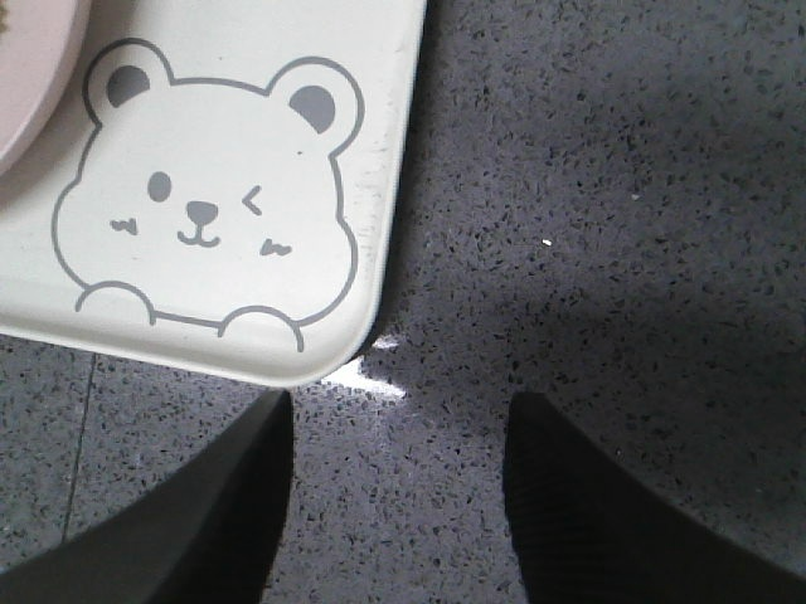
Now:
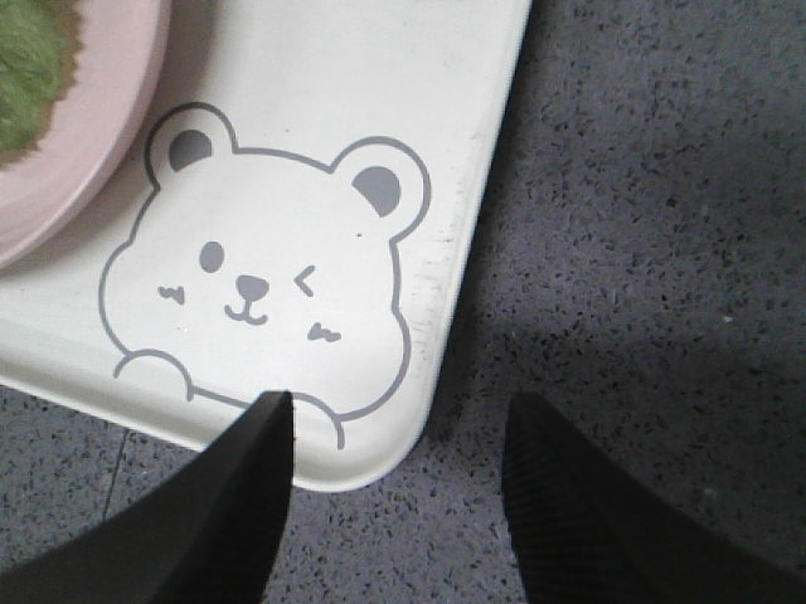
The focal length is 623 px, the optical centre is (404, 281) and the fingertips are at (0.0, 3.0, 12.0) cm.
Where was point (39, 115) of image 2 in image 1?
out of view
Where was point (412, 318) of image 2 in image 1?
[357, 225]
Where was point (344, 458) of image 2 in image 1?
[303, 358]
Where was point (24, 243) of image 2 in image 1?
out of view
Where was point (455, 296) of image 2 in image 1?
[393, 198]
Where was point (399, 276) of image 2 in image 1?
[341, 187]
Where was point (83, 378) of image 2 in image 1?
[45, 314]
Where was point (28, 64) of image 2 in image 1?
out of view
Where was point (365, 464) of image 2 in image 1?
[323, 363]
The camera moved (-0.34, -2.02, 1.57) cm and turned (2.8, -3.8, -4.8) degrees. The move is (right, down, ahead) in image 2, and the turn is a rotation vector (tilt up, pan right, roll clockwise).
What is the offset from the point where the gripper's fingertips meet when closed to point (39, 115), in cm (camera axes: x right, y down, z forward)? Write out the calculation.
Same point in image 1: out of view, so can't triangulate
Depth ≈ 22.0 cm
Right of the camera = (x − centre x) × depth / focal length = (39 − 404) × 22.0 / 623 = -12.9 cm
Down from the camera = (y − centre y) × depth / focal length = (115 − 281) × 22.0 / 623 = -5.9 cm
From the fingertips = (right, down, depth) − fingertips = (-12.9, -5.9, 22.0) − (0.0, 3.0, 12.0) = (-12.9, -8.9, 10.0) cm
Between the fingers? no
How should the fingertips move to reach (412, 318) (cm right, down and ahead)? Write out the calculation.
Same point in image 1: (357, 225)
Lens distortion: small
Corrected for the turn = (357, 225) rotated by (-2.8, 3.8, 4.8) degrees = (402, 254)
Disparity in y = 254 − 318 = -64 px
Pixels from centre = 254 − 281 = -27 px
Depth = (focal length × move down − pixels from centre × move ahead) / disparity = (623 × (-2.02) − (-27) × 1.57) / (-64) = (-1258.46 − (-42.39)) / (-64) = -1216.07 / (-64) = 19.0 cm
Right of the camera = (x − centre x) × depth / focal length = (412 − 404) × 19.0 / 623 = 0.2 cm
Down from the camera = (y − centre y) × depth / focal length = (318 − 281) × 19.0 / 623 = 1.1 cm
From the fingertips = (right, down, depth) − fingertips = (0.2, 1.1, 19.0) − (0.0, 3.0, 12.0) = (0.2, -1.9, 7.0) cm
Between the fingers? no
